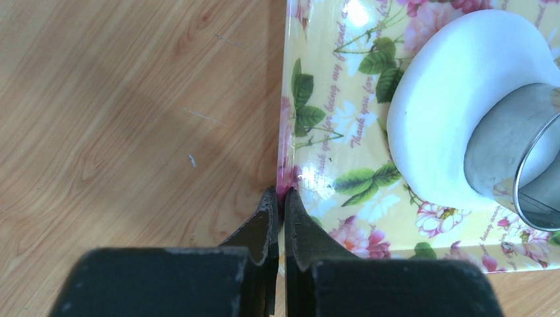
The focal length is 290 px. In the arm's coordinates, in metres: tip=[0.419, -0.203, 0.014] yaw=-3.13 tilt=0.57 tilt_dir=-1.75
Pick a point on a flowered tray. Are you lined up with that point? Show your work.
Flowered tray: at (356, 39)
Spot straight below the gripper: (281, 193)
Error right in the picture ~ 0.033 m
Error up in the picture ~ 0.077 m
Picture right, in the arm's axes = (cos(yaw), sin(yaw)) = (cos(-3.13), sin(-3.13)) = (-1.000, -0.012)
Picture up, in the arm's axes = (-sin(yaw), cos(yaw)) = (0.012, -1.000)
Move = error right * picture right + error up * picture up = 0.033 * (-1.000, -0.012) + 0.077 * (0.012, -1.000) = (-0.032, -0.077) m
Goal = tip + move = (0.419, -0.203) + (-0.032, -0.077) = (0.387, -0.280) m
Length of the move = sqrt((-0.032)**2 + (-0.077)**2) = 0.083 m
Lined up (within 0.02 m)? 0.083 >= 0.02, so no
